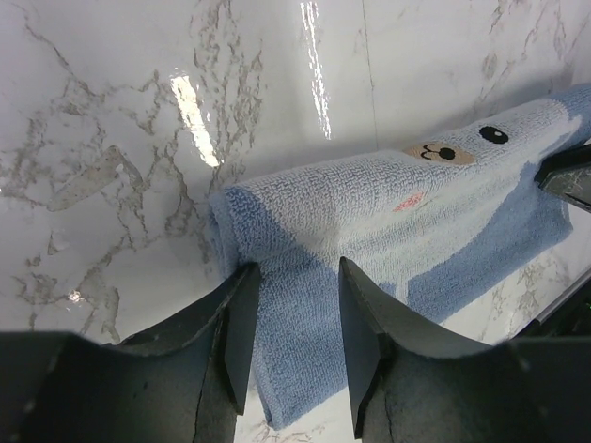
(1) Guess how far the surface at column 332, row 56 is from the lens. Measure in m.
Solution: It's 0.139 meters away.
(2) I want to know how far the surface at column 262, row 207 is from the surface at column 555, row 335. Measure in m.
Solution: ~0.429 meters
(3) how far away is the surface at column 555, row 335 from the camera in this shot
Measure in m.
Solution: It's about 0.401 meters away.
